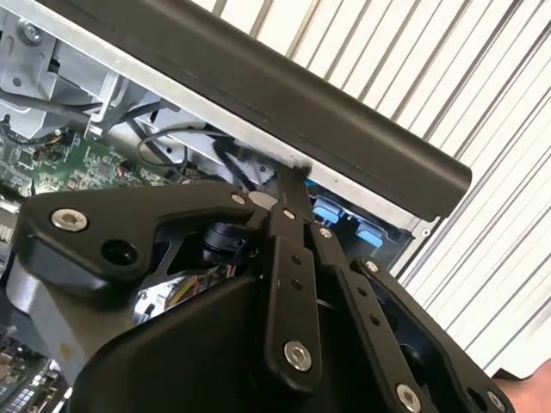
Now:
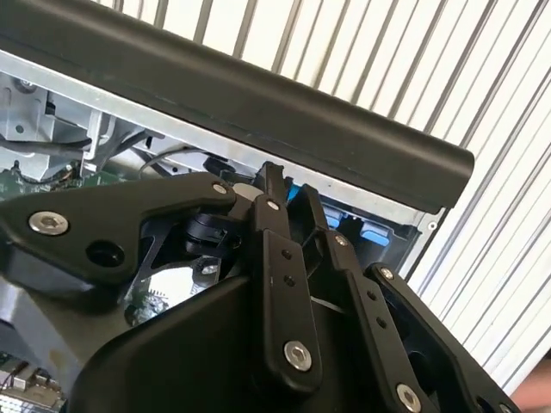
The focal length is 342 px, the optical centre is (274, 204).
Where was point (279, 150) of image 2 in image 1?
[293, 139]
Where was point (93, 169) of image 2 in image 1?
[98, 132]
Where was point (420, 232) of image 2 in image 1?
[413, 237]
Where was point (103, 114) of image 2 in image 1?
[119, 78]
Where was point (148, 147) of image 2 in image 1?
[152, 121]
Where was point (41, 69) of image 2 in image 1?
[62, 20]
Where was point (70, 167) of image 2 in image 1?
[59, 132]
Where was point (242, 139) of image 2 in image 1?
[258, 124]
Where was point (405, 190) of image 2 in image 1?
[405, 195]
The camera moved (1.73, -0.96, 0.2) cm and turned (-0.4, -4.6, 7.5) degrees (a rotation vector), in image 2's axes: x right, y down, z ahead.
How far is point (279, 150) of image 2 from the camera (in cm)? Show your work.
Match in image 1: (293, 139)
Lens distortion: small
Without the rotation = (293, 139) rotated by (0.4, 4.6, -7.5) degrees = (312, 132)
Shift in x = 312 - 279 = 33 px
Pixels from centre = 312 - 274 = 38 px
Depth = (focal length * move right - pixels from centre * move ahead) / shift = (342 * 1.73 - 38 * 0.2) / 33 = (591.66 - 7.6) / 33 = 584.06 / 33 = 17.7 cm
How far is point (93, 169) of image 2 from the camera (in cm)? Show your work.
Match in image 1: (98, 132)
Lens distortion: small
Without the rotation = (98, 132) rotated by (0.4, 4.6, -7.5) degrees = (124, 153)
Shift in x = 124 - 93 = 31 px
Pixels from centre = 124 - 274 = -150 px
Depth = (focal length * move right - pixels from centre * move ahead) / shift = (342 * 1.73 - (-150) * 0.2) / 31 = (591.66 - (-30)) / 31 = 621.66 / 31 = 20.1 cm
